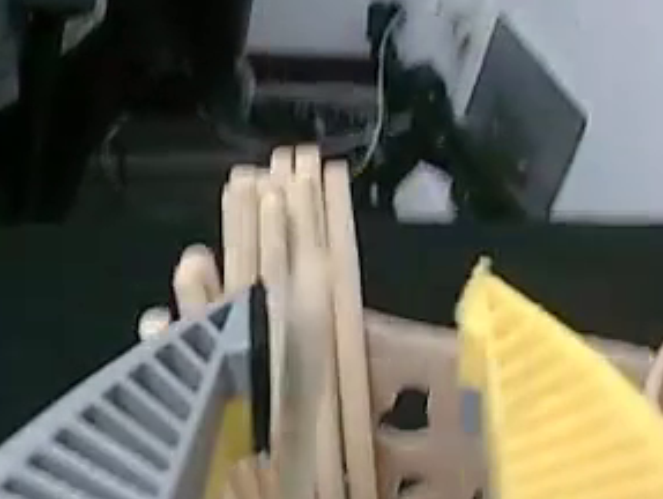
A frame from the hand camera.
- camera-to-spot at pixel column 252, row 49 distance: 6 feet.
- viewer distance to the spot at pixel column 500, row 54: 5 feet.
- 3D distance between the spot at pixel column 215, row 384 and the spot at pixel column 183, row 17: 5 feet.
